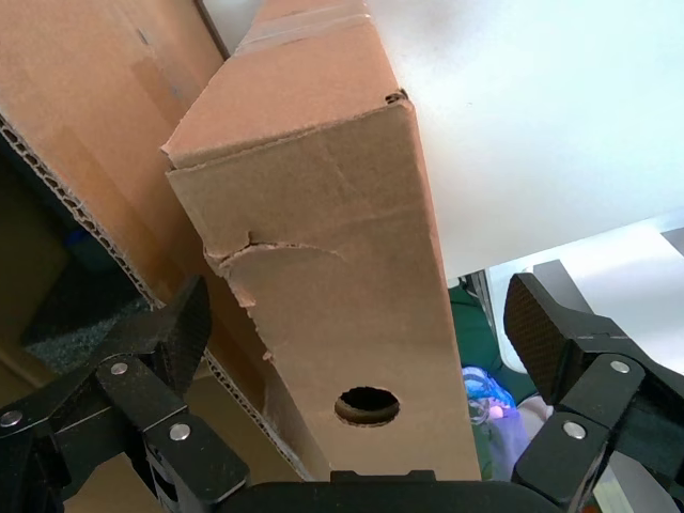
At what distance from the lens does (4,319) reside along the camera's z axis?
400mm

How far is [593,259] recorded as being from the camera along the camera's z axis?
3.077 feet

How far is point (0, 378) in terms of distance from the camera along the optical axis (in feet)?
1.240

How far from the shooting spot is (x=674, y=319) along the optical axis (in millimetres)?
786

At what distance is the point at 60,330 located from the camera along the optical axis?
410 mm
